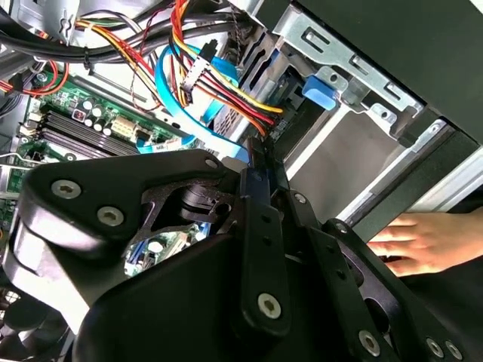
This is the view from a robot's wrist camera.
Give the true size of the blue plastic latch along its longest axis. It's 0.7 inches long.
